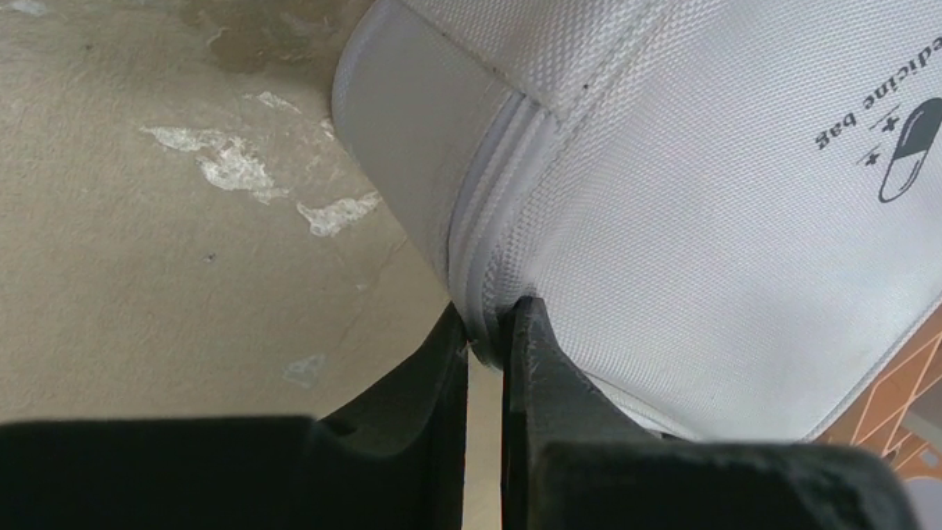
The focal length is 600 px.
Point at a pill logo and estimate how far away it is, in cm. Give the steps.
Pixel: (921, 127)
Edge pixels: (888, 201), (934, 97)
Apparent size = √((934 - 888)² + (201 - 97)²) = 114 px
Real size ≈ 3.6 cm
Distance = focal length · real size / apparent size = 600 · 3.6 / 114 = 18.9 cm
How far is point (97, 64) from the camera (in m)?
0.145
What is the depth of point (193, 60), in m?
0.155
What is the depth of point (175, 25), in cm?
14.9
